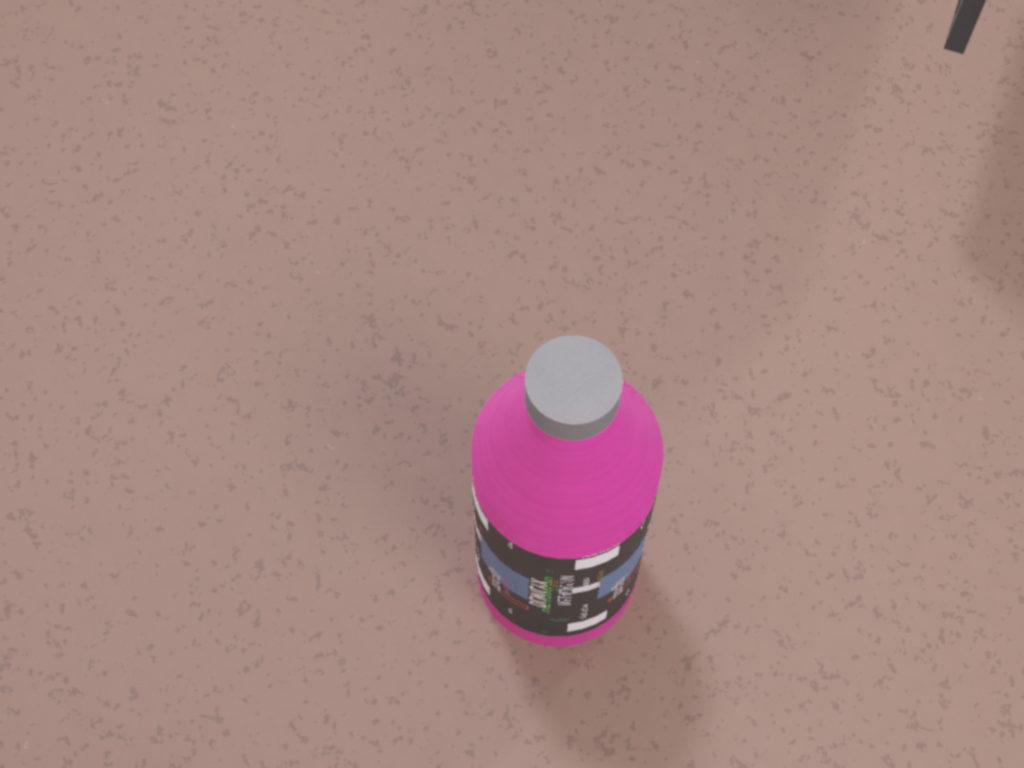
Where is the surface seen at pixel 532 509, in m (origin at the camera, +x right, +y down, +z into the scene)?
(0.007, 0.041, 0.537)

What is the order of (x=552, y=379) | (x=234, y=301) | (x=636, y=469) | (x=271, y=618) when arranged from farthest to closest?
1. (x=234, y=301)
2. (x=271, y=618)
3. (x=636, y=469)
4. (x=552, y=379)

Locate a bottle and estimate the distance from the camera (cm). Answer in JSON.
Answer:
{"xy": [563, 493], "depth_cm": 53.0}

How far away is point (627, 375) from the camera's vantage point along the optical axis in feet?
2.329

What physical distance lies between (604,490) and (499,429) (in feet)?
0.130

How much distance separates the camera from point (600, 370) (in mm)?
505

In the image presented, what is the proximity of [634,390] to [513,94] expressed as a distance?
0.253 m

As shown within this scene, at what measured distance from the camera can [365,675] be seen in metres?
0.655

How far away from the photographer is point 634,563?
0.607 m

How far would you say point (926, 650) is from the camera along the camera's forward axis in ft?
2.165

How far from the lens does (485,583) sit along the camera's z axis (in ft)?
2.100

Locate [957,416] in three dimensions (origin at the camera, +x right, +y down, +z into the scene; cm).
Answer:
(19.0, 1.4, 70.2)

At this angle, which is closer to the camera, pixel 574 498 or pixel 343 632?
pixel 574 498

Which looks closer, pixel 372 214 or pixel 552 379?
pixel 552 379

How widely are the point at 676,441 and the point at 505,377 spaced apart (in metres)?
0.078

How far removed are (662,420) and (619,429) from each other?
178 mm

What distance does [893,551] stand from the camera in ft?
2.222

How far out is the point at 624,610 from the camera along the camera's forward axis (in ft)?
2.181
